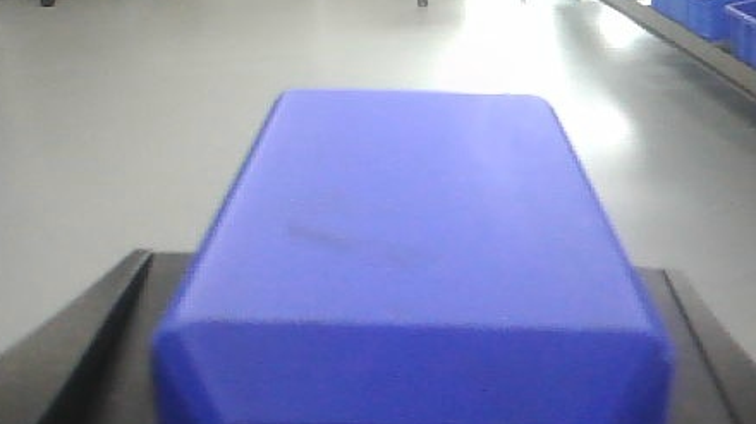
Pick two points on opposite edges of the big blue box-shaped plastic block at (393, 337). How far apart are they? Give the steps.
Real size ≈ 4.3 cm
Endpoints: (155, 337), (665, 337)
Size in the image = 665 - 155 = 510 px
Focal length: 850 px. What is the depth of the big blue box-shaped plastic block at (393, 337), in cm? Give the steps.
Distance = focal length × real size / size in the image = 850 × 4.3 / 510 = 7.2 cm
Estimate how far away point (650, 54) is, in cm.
310.8
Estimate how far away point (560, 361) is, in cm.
7.0
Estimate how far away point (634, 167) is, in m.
2.345
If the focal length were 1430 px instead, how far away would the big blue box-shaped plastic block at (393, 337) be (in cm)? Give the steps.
Distance = focal length × real size / size in the image = 1430 × 4.3 / 510 = 12.1 cm
